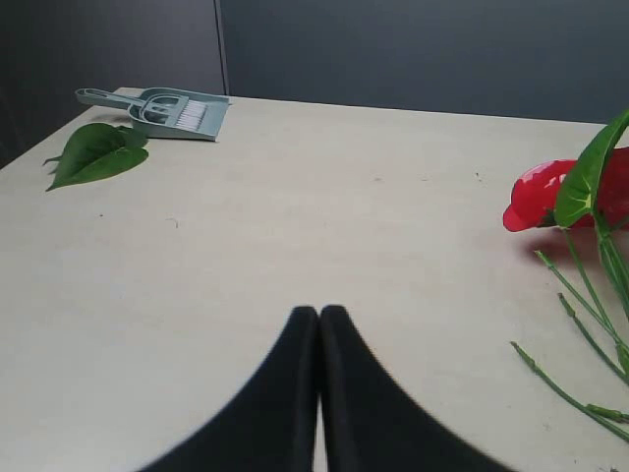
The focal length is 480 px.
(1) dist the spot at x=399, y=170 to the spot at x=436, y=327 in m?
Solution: 0.226 meters
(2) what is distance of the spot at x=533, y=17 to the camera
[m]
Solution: 0.774 meters
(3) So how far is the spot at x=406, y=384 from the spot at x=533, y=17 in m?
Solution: 0.695 meters
